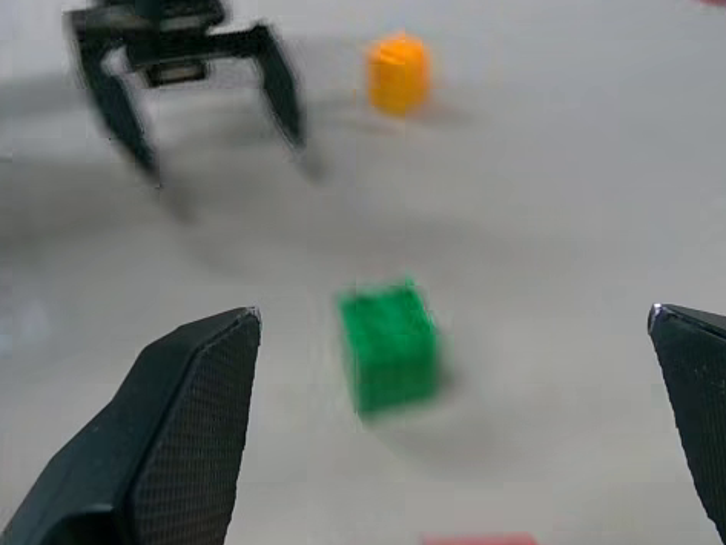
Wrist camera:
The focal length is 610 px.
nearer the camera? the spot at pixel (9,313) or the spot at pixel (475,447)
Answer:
spot at pixel (475,447)
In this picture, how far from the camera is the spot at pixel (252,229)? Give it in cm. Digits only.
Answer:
30.2
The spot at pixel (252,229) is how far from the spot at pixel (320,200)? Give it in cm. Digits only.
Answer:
4.0
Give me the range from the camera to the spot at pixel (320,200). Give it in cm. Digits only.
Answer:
32.0
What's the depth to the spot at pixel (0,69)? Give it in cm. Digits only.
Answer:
43.0
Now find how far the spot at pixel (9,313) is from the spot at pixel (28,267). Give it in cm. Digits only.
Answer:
2.9
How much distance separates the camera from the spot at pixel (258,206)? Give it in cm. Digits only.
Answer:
31.6
